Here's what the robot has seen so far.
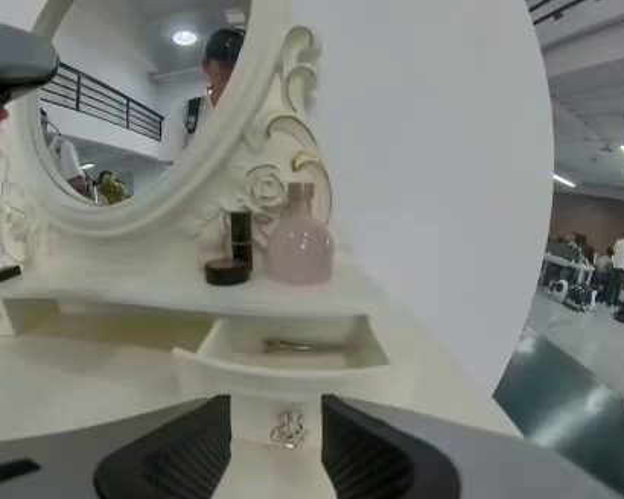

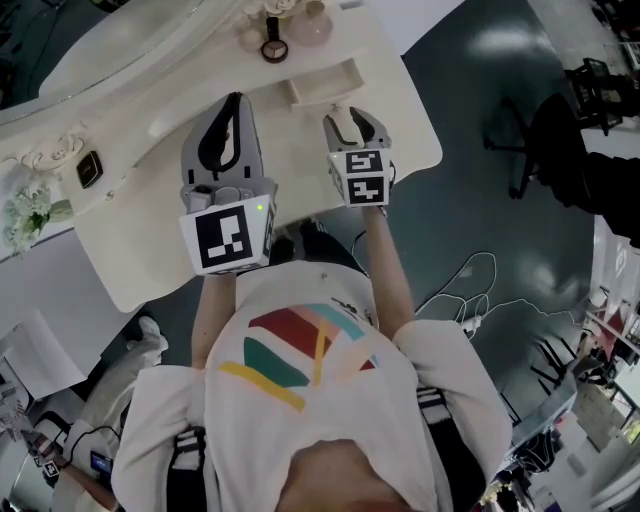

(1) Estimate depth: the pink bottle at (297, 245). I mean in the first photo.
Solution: 9.4 inches or so.
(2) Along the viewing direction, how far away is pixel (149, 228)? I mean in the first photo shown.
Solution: 10.8 inches or so.
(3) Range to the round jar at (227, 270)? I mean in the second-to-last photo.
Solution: Maybe 8.7 inches.
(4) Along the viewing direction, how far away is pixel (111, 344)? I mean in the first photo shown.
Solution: Around 8.6 inches.
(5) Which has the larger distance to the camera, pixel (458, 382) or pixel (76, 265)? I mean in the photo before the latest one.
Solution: That's pixel (76, 265).
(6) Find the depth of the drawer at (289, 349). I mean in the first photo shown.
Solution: Looks like 9.4 inches.
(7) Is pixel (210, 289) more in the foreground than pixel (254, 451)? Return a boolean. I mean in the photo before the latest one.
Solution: False
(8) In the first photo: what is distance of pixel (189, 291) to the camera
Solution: Looks like 7.9 inches.
